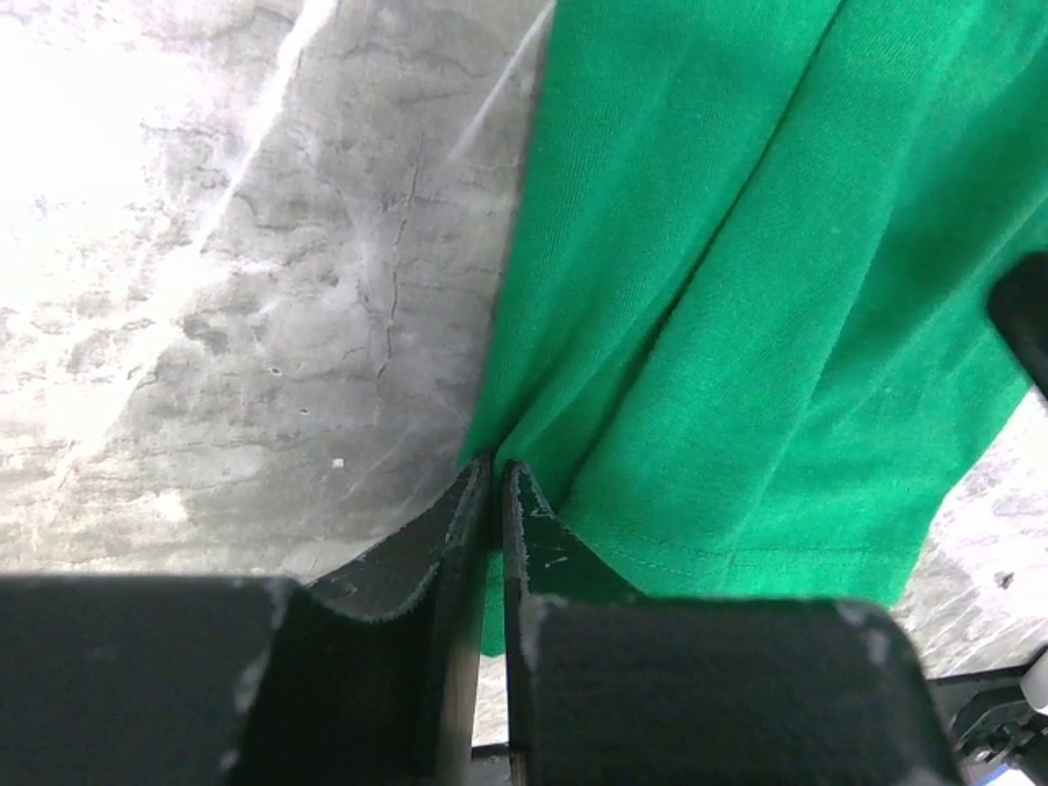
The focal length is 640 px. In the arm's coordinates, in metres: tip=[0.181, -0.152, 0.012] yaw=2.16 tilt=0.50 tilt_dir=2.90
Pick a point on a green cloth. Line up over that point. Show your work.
Green cloth: at (750, 369)
Where the gripper would land: (491, 465)
Error right in the image ~ 0.057 m
Error up in the image ~ 0.024 m
Image right, in the arm's axes = (cos(yaw), sin(yaw)) = (cos(2.16), sin(2.16)) = (-0.556, 0.831)
Image up, in the arm's axes = (-sin(yaw), cos(yaw)) = (-0.831, -0.556)
Move = error right * image right + error up * image up = 0.057 * (-0.556, 0.831) + 0.024 * (-0.831, -0.556) = (-0.052, 0.034) m
New position = tip + move = (0.181, -0.152) + (-0.052, 0.034) = (0.129, -0.118) m
Length of the move = sqrt((-0.052)**2 + 0.034**2) = 0.062 m
Already lined up (within 0.02 m)? 0.062 >= 0.02, so no
